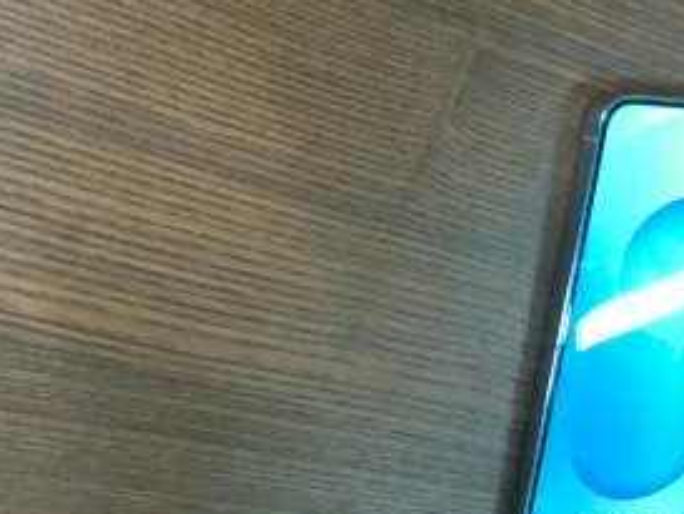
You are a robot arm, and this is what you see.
(1) Less than 50 centimeters between the lens and the spot at pixel column 116, row 369? Reply YES or NO.
Solution: YES
(2) Which is nearest the camera out of the spot at pixel column 156, row 322 and the spot at pixel column 590, row 362?
Solution: The spot at pixel column 156, row 322
(3) What's the length of the vector from the spot at pixel column 487, row 151 to the spot at pixel column 419, row 269? (in cm)
Solution: 3.6 centimeters
